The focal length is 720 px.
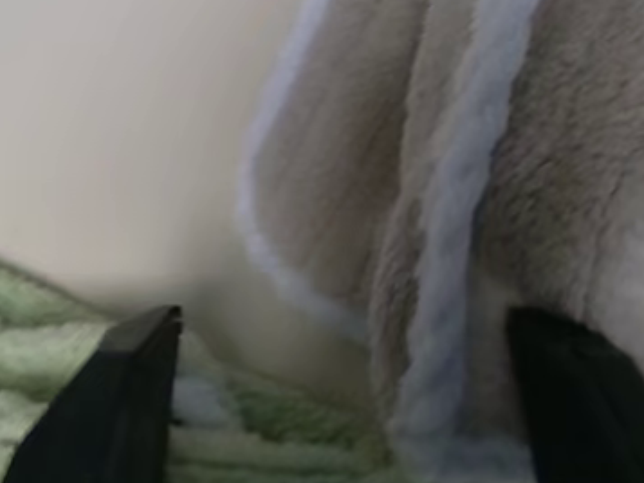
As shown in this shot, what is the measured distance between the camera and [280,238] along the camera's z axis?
0.533 feet

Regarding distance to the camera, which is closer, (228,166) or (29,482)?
(29,482)

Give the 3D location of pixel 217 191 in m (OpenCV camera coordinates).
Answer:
(-0.025, -0.012, 0.169)

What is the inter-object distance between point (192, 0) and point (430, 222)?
0.278ft

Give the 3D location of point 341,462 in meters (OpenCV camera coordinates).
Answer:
(0.003, 0.039, 0.127)

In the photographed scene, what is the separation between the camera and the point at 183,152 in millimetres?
172

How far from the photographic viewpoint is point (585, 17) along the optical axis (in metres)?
0.137

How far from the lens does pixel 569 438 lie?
0.339 ft

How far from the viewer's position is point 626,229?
0.431 feet

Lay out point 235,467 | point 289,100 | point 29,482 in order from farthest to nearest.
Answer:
point 289,100 → point 235,467 → point 29,482

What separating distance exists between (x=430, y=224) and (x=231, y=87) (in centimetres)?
6.4

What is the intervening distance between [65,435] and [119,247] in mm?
98

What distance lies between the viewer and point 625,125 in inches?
5.28

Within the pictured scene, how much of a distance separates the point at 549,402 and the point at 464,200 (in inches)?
1.57

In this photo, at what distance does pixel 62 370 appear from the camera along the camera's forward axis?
0.142 m

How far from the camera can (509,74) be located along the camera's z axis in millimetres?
135

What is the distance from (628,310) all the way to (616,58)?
4.6cm

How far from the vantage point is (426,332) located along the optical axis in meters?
0.129

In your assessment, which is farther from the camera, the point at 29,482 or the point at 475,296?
the point at 475,296

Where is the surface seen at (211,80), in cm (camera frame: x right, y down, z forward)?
(-2.6, -3.8, 16.9)

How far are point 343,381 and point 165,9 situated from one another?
9.9 centimetres

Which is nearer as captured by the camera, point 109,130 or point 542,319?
point 542,319

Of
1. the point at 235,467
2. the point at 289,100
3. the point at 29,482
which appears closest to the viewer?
the point at 29,482
